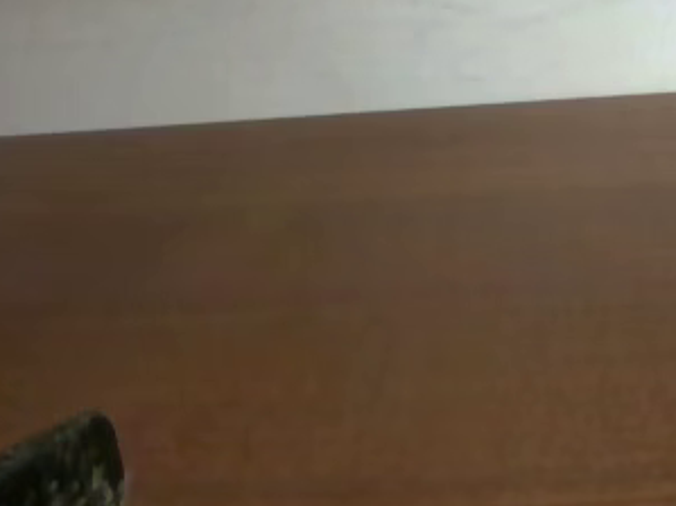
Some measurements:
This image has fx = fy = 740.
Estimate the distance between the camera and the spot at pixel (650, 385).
31.8cm, roughly.
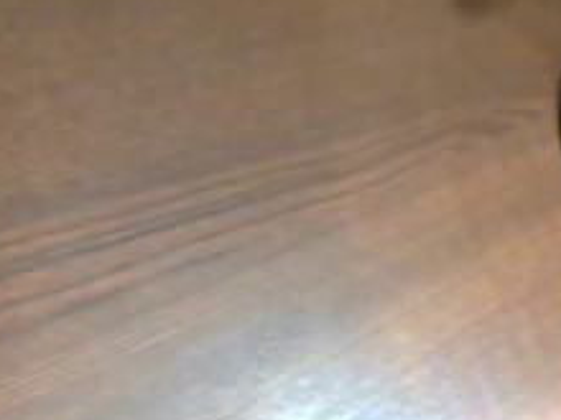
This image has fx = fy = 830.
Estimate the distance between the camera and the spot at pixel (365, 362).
43.1cm, roughly.
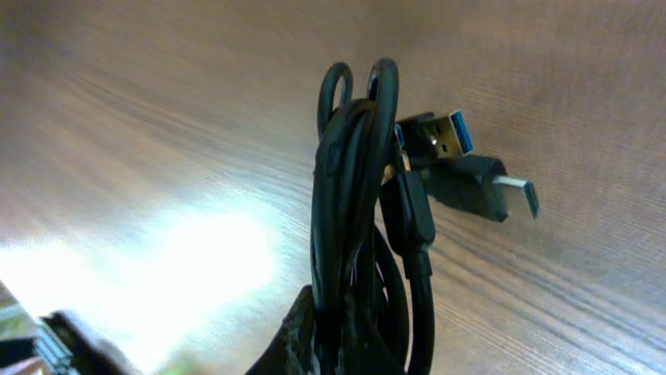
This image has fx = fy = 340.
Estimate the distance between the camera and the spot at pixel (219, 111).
29.5cm, roughly.
